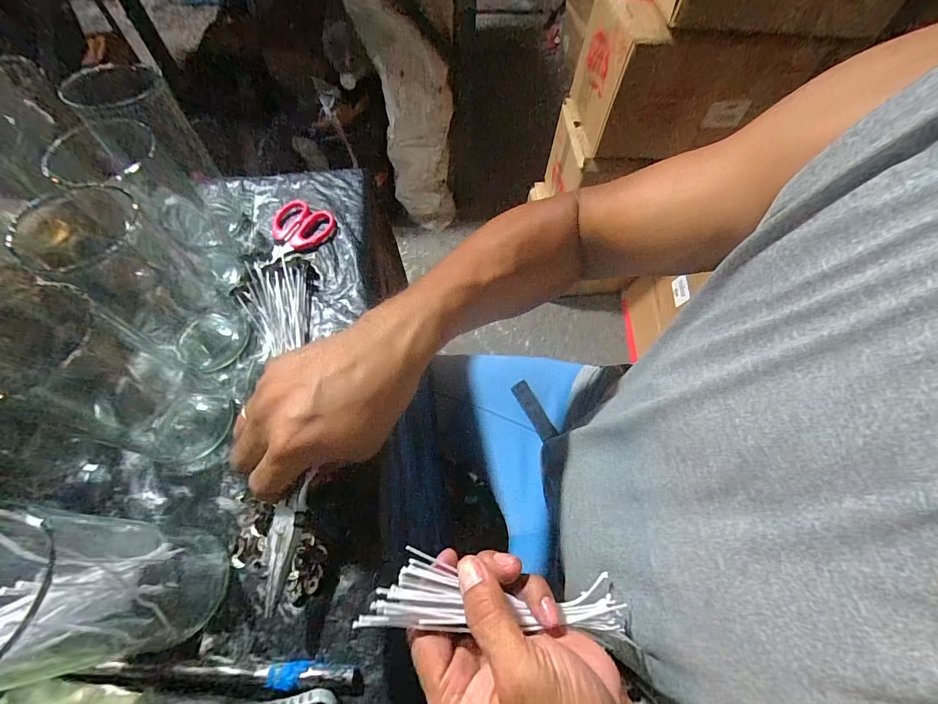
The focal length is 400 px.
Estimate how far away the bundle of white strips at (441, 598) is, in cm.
24.7
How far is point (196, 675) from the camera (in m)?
0.23
